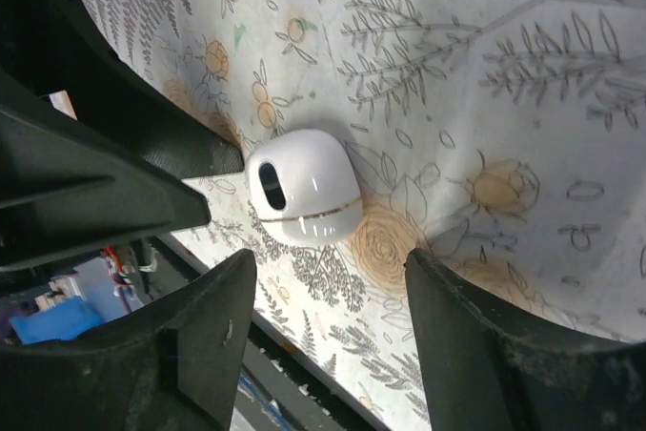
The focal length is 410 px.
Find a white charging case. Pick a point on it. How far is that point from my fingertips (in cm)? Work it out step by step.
Where the fingertips would meet: at (330, 257), depth: about 14.9 cm
White charging case: at (299, 171), depth: about 14.7 cm
Ahead = object depth - fingertip depth = 14.7 - 14.9 = -0.2 cm
Right of the fingertips: about -1.1 cm
Down from the fingertips: about -3.1 cm
Straight-line distance = sqrt(ahead^2 + right^2 + down^2) = sqrt((-0.2)^2 + (-1.1)^2 + (-3.1)^2) = 3.3 cm
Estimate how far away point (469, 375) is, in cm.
8.0
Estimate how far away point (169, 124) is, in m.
0.199
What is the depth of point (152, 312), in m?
0.090
